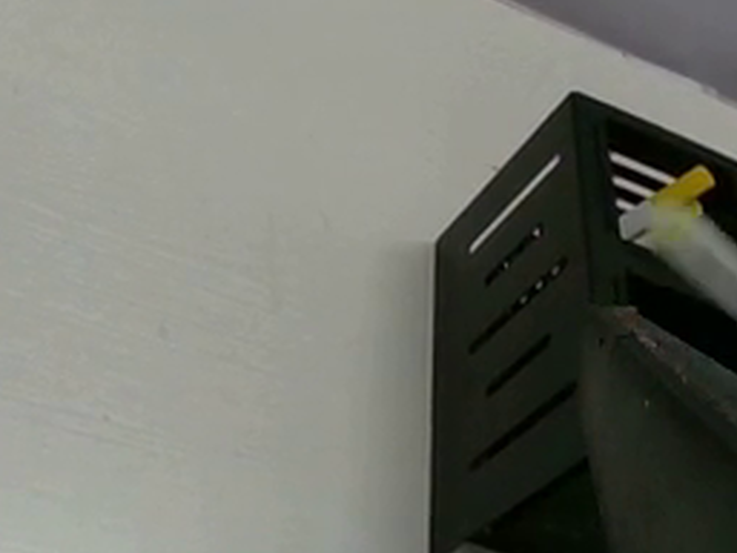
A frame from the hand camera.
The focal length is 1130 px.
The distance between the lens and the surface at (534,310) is 19.4 in.
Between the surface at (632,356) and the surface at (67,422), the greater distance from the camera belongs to the surface at (67,422).
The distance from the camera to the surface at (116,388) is 18.8 in.
